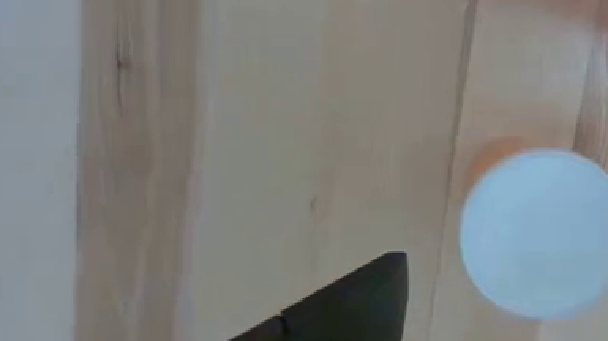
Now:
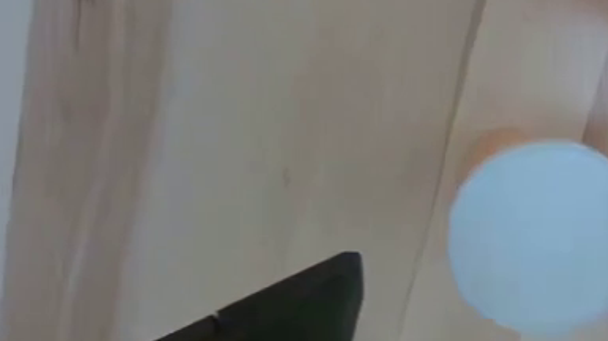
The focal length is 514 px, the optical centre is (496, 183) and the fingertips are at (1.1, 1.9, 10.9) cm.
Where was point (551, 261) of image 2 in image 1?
[552, 253]
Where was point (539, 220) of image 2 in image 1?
[537, 219]
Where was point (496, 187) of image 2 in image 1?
[500, 195]
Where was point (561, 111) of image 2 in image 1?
[553, 115]
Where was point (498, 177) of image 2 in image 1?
[500, 187]
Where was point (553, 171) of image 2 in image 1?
[544, 175]
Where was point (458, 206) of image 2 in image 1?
[468, 212]
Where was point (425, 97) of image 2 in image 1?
[429, 116]
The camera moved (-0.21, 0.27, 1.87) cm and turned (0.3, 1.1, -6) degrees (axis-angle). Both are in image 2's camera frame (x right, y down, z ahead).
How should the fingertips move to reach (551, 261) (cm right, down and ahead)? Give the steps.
Same point in image 1: (552, 253)
Lens distortion: small
With the camera's turn undone = (552, 253) rotated by (-0.3, -1.1, 6) degrees = (534, 261)
Disparity in x = 534 − 551 = -17 px
Pixels from centre = 534 − 496 = 38 px
Depth = (focal length × move right − pixels from centre × move ahead) ÷ disparity = (514 × (-0.21) − 38 × 1.87) ÷ (-17) = (-107.94 − 71.06) ÷ (-17) = -179 ÷ (-17) = 10.5 cm
Right of the camera = (x − centre x) × depth ÷ focal length = (551 − 496) × 10.5 ÷ 514 = 1.1 cm
Down from the camera = (y − centre y) × depth ÷ focal length = (261 − 183) × 10.5 ÷ 514 = 1.6 cm
From the fingertips = (right, down, depth) − fingertips = (1.1, 1.6, 10.5) − (1.1, 1.9, 10.9) = (0.0, -0.3, -0.4) cm
Is that point where the fingertips would close? yes
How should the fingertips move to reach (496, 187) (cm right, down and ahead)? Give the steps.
Same point in image 1: (500, 195)
Lens distortion: small
With the camera's turn undone = (500, 195) rotated by (-0.3, -1.1, 6) degrees = (489, 198)
Disparity in y = 198 − 187 = 11 px
Pixels from centre = 198 − 183 = 15 px
Depth = (focal length × move down − pixels from centre × move ahead) ÷ disparity = (514 × 0.27 − 15 × 1.87) ÷ 11 = (138.78 − 28.05) ÷ 11 = 110.73 ÷ 11 = 10.1 cm
Right of the camera = (x − centre x) × depth ÷ focal length = (496 − 496) × 10.1 ÷ 514 = 0.0 cm
Down from the camera = (y − centre y) × depth ÷ focal length = (187 − 183) × 10.1 ÷ 514 = 0.1 cm
From the fingertips = (right, down, depth) − fingertips = (0.0, 0.1, 10.1) − (1.1, 1.9, 10.9) = (-1.1, -1.8, -0.8) cm
Is that point where the fingertips would close? no
